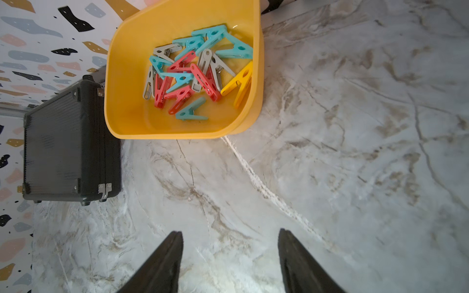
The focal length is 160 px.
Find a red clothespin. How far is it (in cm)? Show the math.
Pixel: (206, 80)
Opposite edges: (197, 66), (220, 97)
Size in the image = √((220 - 197)² + (97 - 66)²) = 39 px
Physical size ≈ 5.0 cm
Depth = focal length × physical size / size in the image = 160 × 5.0 / 39 = 20.5 cm
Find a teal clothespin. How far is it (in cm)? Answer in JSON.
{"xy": [184, 114], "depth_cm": 25.5}
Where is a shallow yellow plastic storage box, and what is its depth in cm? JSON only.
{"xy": [168, 21], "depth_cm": 23.3}
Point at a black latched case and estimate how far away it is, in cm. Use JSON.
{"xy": [72, 149], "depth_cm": 29.8}
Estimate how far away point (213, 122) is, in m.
0.24
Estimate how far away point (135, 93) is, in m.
0.28
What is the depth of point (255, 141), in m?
0.21
